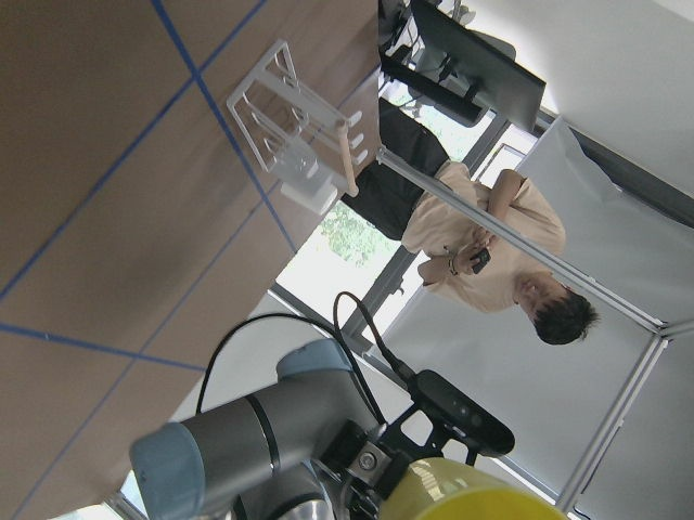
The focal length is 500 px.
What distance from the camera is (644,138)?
2530 mm

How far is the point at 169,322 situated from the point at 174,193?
34.5 centimetres

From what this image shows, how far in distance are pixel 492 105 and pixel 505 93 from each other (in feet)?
0.58

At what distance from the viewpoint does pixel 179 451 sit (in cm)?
40.3

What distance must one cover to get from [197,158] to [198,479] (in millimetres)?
516

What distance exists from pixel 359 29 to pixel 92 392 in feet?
2.76

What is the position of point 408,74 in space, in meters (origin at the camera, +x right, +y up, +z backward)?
(0.150, 0.466, -1.245)

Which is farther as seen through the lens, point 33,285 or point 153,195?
point 153,195

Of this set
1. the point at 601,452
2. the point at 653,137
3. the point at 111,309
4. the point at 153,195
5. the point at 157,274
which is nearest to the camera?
the point at 153,195

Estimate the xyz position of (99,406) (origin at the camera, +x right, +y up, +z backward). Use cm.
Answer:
(-48.2, -28.0, -97.7)

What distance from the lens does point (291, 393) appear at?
0.47 meters

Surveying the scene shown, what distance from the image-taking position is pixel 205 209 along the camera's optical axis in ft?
2.89

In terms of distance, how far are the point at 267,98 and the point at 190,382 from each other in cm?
81.4

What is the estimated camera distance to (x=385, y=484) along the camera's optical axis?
0.37m

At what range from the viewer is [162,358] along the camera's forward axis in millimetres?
1083

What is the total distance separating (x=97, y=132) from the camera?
58.1 centimetres

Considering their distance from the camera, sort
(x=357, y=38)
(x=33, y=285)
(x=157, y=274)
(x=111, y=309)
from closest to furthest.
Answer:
1. (x=33, y=285)
2. (x=111, y=309)
3. (x=157, y=274)
4. (x=357, y=38)

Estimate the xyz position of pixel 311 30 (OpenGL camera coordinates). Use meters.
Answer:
(-0.059, 0.384, -0.833)

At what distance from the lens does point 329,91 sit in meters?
1.02

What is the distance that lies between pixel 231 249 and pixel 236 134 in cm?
30.5

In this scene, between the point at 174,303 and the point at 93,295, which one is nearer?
the point at 93,295

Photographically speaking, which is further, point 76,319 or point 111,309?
point 111,309

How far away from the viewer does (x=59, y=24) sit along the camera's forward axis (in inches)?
18.36
